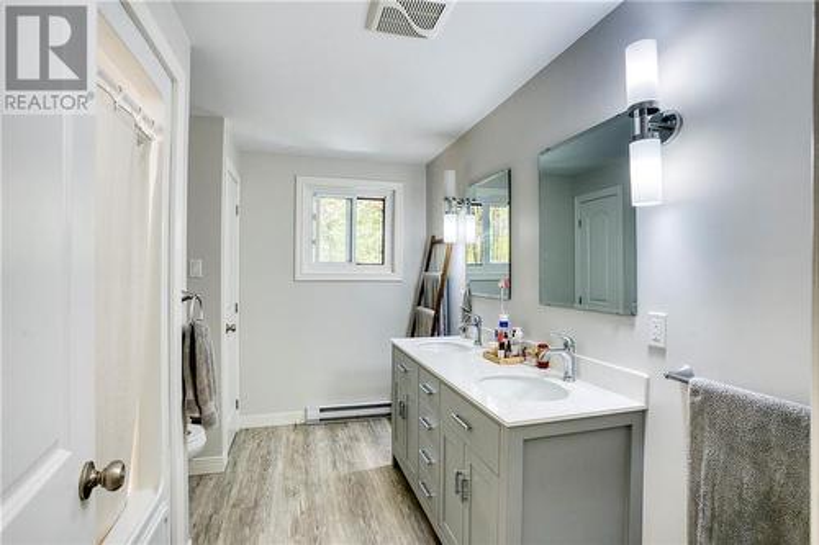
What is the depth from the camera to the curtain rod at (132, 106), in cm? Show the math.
Edges: (97, 74), (159, 139)
Physical size parallel to the image plane ≈ 27.6 cm
Apparent size = sqrt((159 - 97)^2 + (139 - 74)^2) = 90 px
Focal length ≈ 410 px
Distance = focal length * physical size / apparent size = 410 * 27.6 / 90 = 125.7 cm
